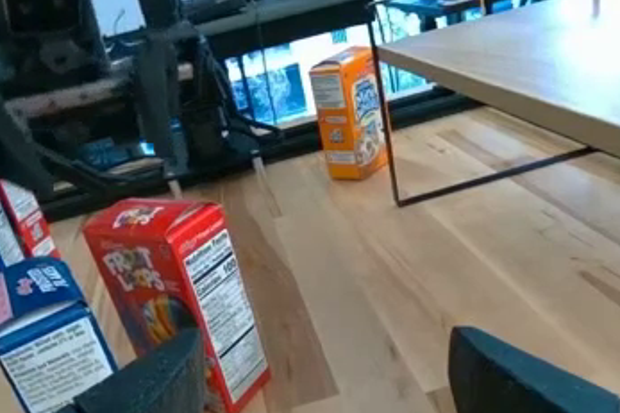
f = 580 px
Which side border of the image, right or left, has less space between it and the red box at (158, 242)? left
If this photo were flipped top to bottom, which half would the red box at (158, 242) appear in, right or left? left
